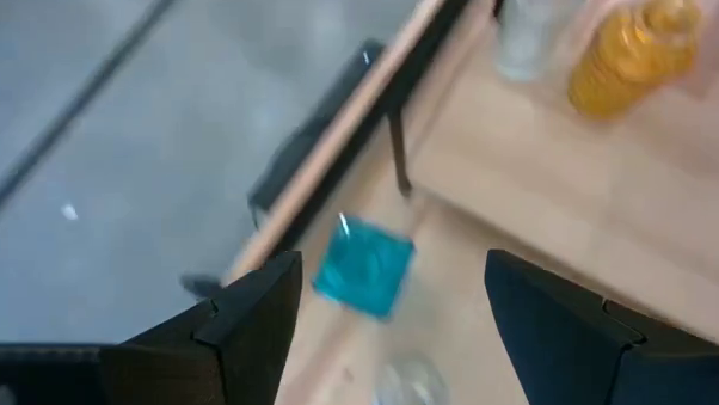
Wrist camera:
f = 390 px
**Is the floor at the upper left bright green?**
No, it's grey.

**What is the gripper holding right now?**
Nothing, it looks empty.

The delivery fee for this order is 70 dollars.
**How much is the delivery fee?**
The delivery fee is 70 dollars.

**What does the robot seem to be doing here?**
Possibly reaching for an item on a wooden surface

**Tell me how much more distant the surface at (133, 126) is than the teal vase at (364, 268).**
Depth difference is 116.1 centimeters.

